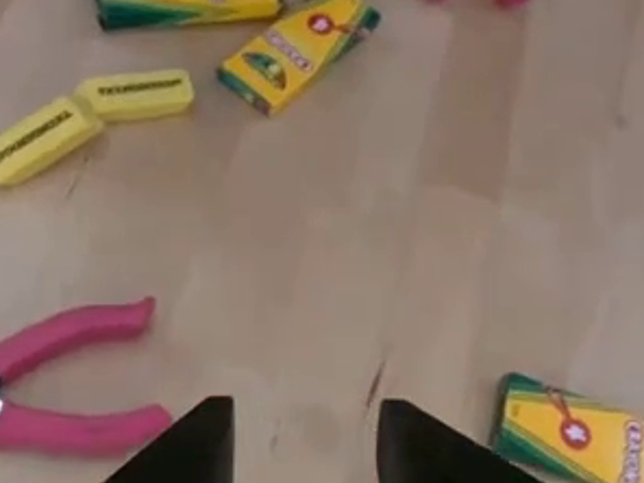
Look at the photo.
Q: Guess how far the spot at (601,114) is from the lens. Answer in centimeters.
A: 45.3
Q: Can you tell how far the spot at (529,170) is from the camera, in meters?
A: 0.416
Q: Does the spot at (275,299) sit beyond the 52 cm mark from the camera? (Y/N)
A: N
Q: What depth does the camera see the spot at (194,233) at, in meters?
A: 0.339
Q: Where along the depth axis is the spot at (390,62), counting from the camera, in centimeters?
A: 42.7
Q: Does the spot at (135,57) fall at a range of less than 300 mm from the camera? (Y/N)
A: N
